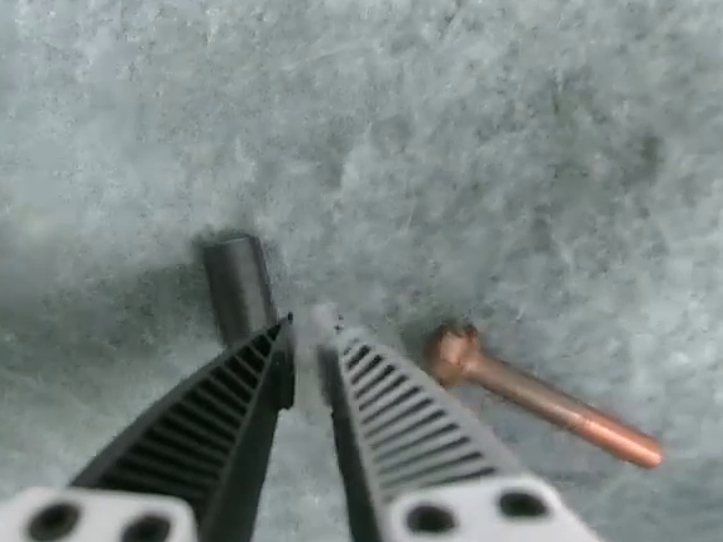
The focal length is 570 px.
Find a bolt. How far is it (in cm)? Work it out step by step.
Location: (540, 396)
Opposite edges: (428, 344), (654, 438)
Size in the image = sqrt((654 - 428)**2 + (438 - 344)**2) = 245 px
Actual size ~ 7.4 cm
Distance = focal length * actual size / size in the image = 570 * 7.4 / 245 = 17.2 cm
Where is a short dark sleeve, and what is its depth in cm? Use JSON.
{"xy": [236, 283], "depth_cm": 16.9}
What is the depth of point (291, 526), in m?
0.174
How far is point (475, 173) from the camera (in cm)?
18.1
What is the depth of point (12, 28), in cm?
19.3
